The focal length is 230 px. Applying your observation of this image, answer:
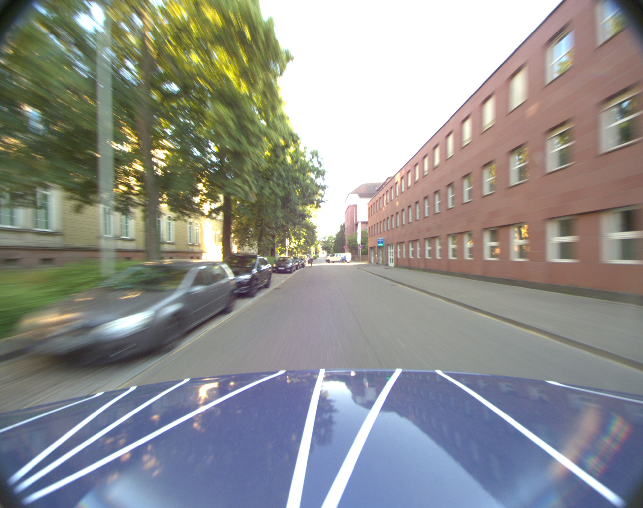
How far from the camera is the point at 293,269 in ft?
67.0

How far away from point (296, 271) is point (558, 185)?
18907 mm

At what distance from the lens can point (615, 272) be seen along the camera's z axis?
608 cm

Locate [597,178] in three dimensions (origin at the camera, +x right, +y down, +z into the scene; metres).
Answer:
(7.71, -2.20, 6.33)

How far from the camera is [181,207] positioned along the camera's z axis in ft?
32.0

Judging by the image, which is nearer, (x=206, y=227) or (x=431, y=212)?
(x=431, y=212)

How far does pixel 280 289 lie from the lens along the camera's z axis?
38.5 ft

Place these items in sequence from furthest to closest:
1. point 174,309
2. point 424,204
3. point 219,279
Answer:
1. point 424,204
2. point 219,279
3. point 174,309

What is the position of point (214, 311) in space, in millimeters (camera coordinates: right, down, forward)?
(-2507, 1276, 5250)

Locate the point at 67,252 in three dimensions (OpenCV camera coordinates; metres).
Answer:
(-18.26, -0.32, 16.15)

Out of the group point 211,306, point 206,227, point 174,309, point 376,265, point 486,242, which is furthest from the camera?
point 206,227

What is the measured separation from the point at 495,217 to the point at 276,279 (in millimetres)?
12670

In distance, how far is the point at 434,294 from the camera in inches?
344

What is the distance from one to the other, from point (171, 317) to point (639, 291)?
10.6m

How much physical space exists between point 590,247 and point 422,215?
1075 cm

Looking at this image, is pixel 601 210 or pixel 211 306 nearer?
pixel 211 306

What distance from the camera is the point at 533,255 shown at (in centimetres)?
829

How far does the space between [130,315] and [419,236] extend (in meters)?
17.8

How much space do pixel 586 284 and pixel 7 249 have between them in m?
26.8

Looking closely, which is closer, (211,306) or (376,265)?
(211,306)

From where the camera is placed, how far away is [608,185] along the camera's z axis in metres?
6.09

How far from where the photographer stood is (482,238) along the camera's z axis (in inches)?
426

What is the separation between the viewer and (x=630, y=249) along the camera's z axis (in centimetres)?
588
